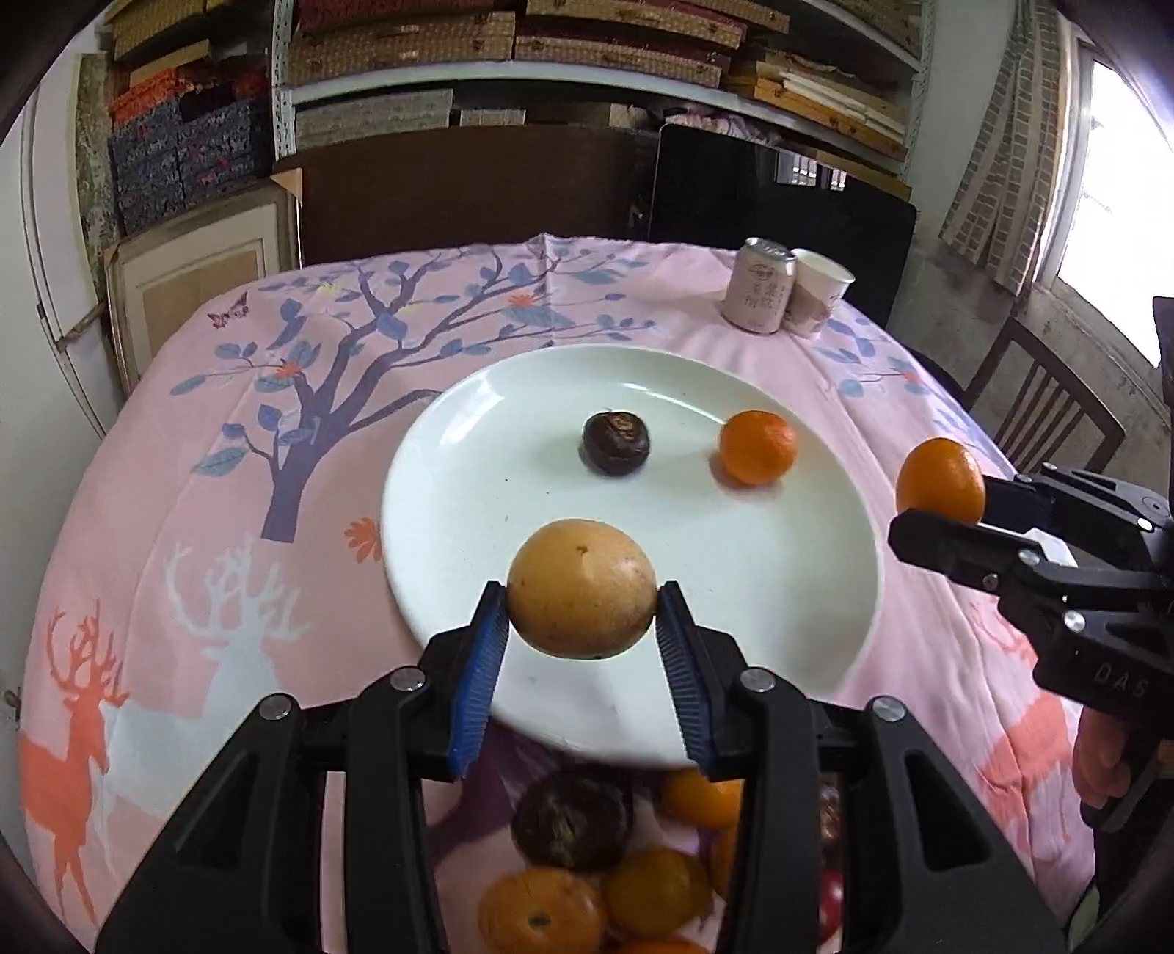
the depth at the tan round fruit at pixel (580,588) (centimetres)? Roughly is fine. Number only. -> 10
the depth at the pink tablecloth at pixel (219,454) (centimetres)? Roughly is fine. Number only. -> 24
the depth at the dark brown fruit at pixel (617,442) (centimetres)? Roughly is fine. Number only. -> 25
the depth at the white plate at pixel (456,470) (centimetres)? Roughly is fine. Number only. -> 23
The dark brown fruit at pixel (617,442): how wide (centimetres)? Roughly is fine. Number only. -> 4
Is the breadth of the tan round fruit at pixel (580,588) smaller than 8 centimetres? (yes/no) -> yes
